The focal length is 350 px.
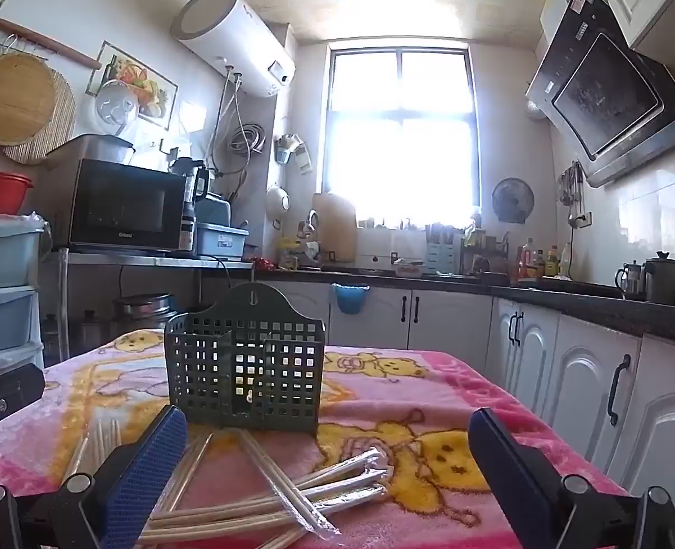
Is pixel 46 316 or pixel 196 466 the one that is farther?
pixel 46 316

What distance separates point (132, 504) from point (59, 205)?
1102 mm

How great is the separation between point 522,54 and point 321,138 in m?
1.809

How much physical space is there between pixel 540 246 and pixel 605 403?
175.4cm

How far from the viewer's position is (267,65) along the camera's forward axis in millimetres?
1813

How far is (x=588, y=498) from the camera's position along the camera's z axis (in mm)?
50

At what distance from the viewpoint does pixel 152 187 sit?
38.43 inches

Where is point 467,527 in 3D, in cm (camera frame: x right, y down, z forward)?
(9.9, 18.2, 19.0)

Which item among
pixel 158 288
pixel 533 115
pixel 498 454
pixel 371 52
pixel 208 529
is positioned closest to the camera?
pixel 498 454

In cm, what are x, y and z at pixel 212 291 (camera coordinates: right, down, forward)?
(-72.4, 8.9, 191.5)

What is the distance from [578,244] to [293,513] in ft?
6.676

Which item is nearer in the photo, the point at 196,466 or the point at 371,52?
the point at 196,466

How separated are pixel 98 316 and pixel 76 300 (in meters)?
0.147

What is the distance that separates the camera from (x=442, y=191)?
2.284 m

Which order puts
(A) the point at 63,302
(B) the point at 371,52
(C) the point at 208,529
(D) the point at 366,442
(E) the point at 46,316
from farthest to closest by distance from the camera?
(B) the point at 371,52, (E) the point at 46,316, (A) the point at 63,302, (D) the point at 366,442, (C) the point at 208,529

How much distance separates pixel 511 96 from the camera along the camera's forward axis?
81.86 inches

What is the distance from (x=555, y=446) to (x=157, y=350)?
0.730 meters

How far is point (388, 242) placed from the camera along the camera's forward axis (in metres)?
2.276

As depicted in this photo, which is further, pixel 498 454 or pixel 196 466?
pixel 196 466

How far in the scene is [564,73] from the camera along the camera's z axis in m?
1.034

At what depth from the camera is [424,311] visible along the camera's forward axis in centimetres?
164.6

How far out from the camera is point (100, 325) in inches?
41.30

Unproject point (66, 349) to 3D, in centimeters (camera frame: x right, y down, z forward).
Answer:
(-74.1, 17.9, 71.0)
